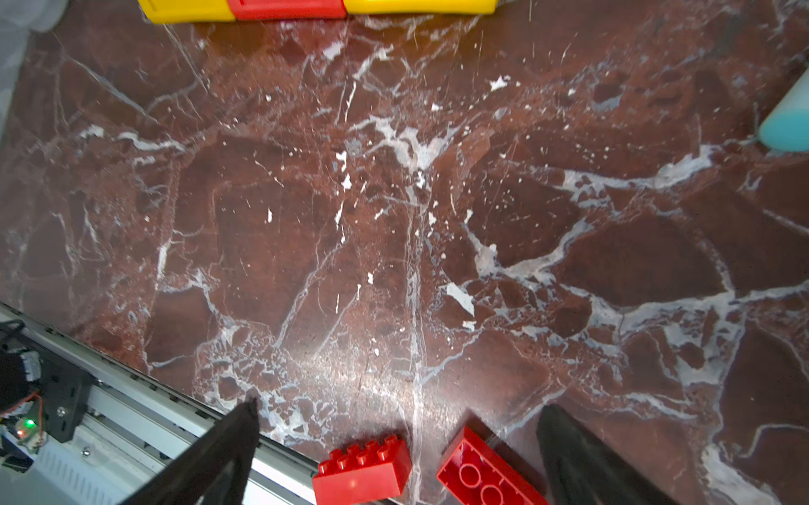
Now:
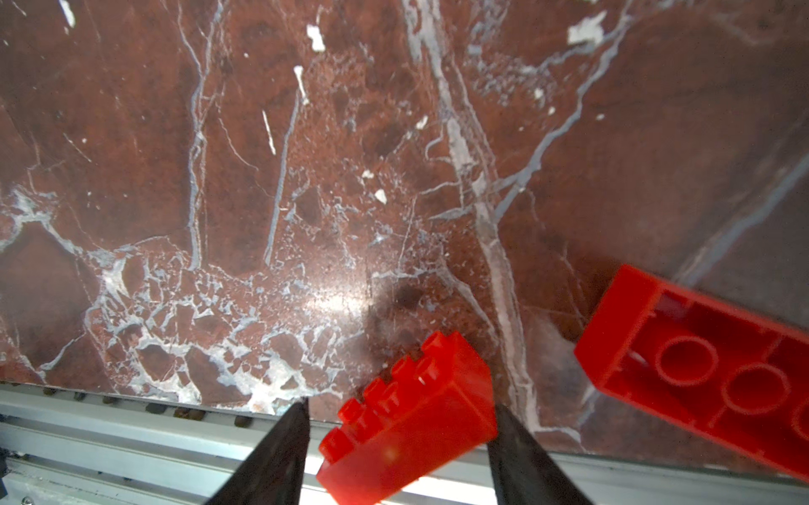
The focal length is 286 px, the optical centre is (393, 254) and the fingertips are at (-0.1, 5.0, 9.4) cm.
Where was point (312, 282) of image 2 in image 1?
[331, 378]
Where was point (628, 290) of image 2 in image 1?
[461, 438]
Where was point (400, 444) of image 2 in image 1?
[358, 481]
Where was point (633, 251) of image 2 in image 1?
[473, 420]
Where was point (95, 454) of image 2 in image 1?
[148, 429]
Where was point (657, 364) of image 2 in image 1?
[459, 474]
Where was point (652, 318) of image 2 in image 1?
[464, 452]
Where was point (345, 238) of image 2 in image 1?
[355, 364]
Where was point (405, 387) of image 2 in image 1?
[370, 455]
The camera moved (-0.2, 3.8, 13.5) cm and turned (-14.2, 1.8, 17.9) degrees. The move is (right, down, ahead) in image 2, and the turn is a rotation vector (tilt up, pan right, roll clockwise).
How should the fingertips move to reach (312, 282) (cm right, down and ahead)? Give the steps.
Match in image 1: (331, 378)
Lens distortion: small, but non-square pixels can throw off triangulation
Estimated depth ≈ 12.1 cm
Right of the camera = (x - centre x) × depth / focal length = (312 - 393) × 12.1 / 286 = -3.4 cm
Down from the camera = (y - centre y) × depth / focal length = (282 - 254) × 12.1 / 286 = 1.2 cm
Offset = (right, down, depth) - fingertips = (-3.4, 1.2, 12.1) - (-0.1, 5.0, 9.4) = (-3.3, -3.8, 2.7) cm
Would closing now pinch that exact spot? no
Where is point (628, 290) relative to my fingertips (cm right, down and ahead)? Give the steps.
Match in image 1: (461, 438)
Lens distortion: small
Corrected for the turn = (461, 438) rotated by (14.2, -1.8, -17.9) degrees = (482, 326)
Shift in x = 482 - 628 = -146 px
Pixels from centre = 482 - 393 = 89 px
Depth = (focal length × move right - pixels from centre × move ahead) / shift = (286 × (-0.2) - 89 × 13.5) / (-146) = (-57.2 - 1201.5) / (-146) = -1258.7 / (-146) = 8.6 cm
Right of the camera = (x - centre x) × depth / focal length = (628 - 393) × 8.6 / 286 = 7.1 cm
Down from the camera = (y - centre y) × depth / focal length = (290 - 254) × 8.6 / 286 = 1.1 cm
Offset = (right, down, depth) - fingertips = (7.1, 1.1, 8.6) - (-0.1, 5.0, 9.4) = (7.2, -3.9, -0.8) cm
Would closing now pinch that exact spot? no
